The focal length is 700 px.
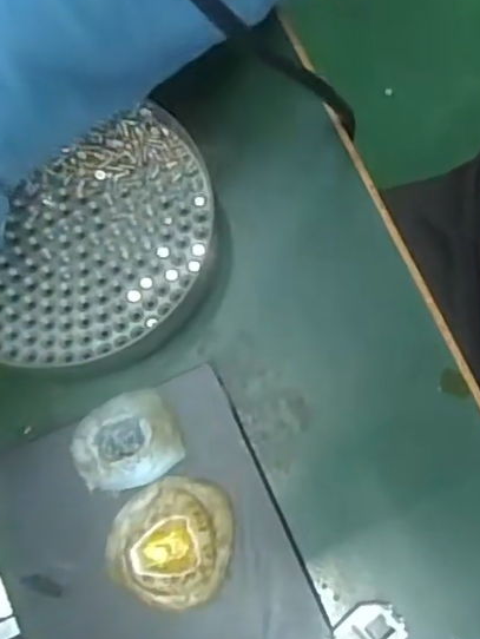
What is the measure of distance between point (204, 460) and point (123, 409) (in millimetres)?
33

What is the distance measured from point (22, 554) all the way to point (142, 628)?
4.6 cm

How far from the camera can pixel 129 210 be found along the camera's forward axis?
28.5 cm

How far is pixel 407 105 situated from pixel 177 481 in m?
1.085

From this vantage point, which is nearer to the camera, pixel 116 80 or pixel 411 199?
pixel 116 80

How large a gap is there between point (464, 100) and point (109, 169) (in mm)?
1067

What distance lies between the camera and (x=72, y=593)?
23.2cm

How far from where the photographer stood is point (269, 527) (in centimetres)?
23.5

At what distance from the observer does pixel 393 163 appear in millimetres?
1172

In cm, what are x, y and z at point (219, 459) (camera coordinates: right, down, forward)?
(-0.6, 4.9, 24.6)

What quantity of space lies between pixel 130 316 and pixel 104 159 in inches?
2.55

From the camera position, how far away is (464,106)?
1.181 m

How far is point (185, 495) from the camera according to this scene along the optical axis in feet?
0.762

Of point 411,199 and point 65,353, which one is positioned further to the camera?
point 411,199

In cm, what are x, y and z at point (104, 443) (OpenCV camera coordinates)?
(-4.5, 4.3, 24.7)

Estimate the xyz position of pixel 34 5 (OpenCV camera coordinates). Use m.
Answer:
(-0.055, -0.086, 0.210)

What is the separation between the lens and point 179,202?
28.4 cm

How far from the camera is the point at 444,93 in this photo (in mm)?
1246

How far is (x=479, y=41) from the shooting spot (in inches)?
48.48

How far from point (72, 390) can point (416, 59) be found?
45.20 inches
